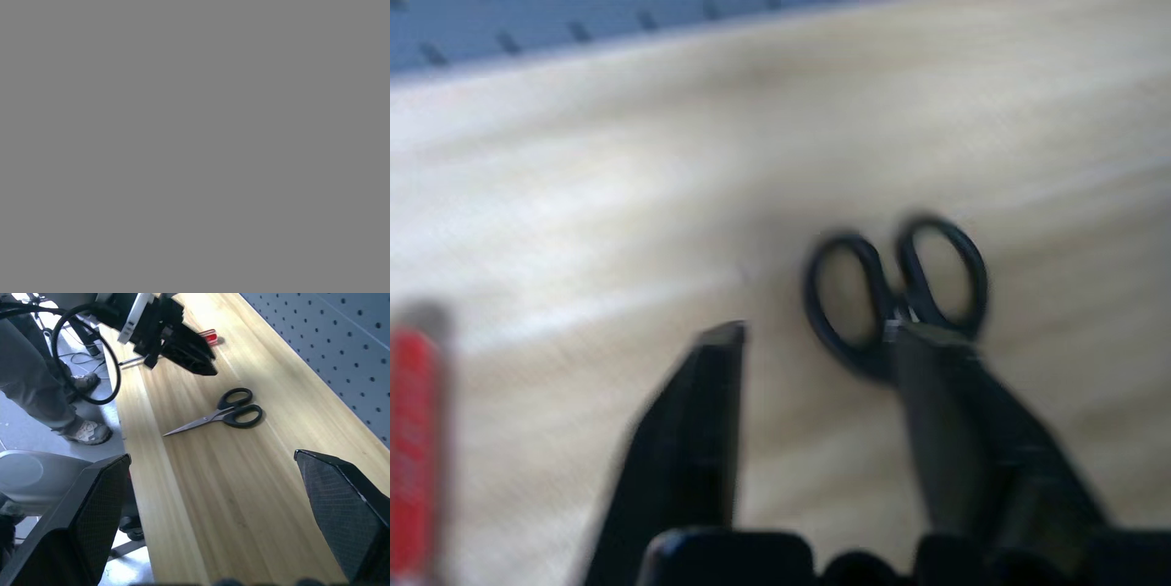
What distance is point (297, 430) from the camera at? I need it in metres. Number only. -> 0.298
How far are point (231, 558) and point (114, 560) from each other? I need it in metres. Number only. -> 0.796
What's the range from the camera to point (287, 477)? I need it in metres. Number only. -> 0.272
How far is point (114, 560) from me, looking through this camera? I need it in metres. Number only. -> 0.889
